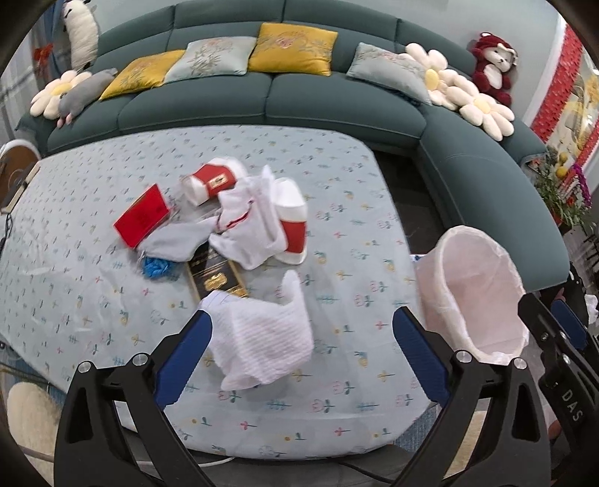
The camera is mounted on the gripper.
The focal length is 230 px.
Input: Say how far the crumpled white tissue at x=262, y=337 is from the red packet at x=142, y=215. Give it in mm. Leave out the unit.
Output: 248
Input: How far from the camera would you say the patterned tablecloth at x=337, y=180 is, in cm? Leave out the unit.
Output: 39.0
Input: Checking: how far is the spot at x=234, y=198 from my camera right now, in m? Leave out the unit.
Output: 0.308
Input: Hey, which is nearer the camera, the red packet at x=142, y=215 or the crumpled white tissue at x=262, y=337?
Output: crumpled white tissue
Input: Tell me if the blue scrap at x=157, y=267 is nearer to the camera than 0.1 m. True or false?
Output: False.
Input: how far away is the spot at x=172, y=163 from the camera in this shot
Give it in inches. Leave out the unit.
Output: 15.1
